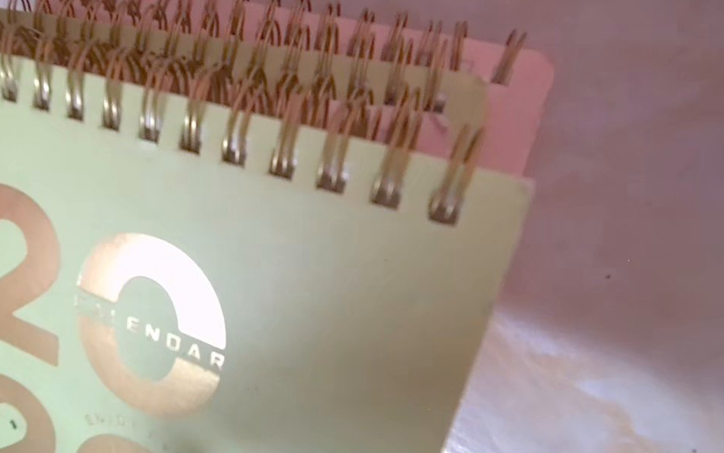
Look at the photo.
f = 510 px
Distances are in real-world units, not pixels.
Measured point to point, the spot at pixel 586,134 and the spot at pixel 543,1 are 3 centimeters apart.
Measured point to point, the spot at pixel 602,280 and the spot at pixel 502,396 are 4 centimeters apart.
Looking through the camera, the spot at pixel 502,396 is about 15 centimeters away.
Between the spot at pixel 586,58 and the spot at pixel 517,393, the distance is 8 centimeters.
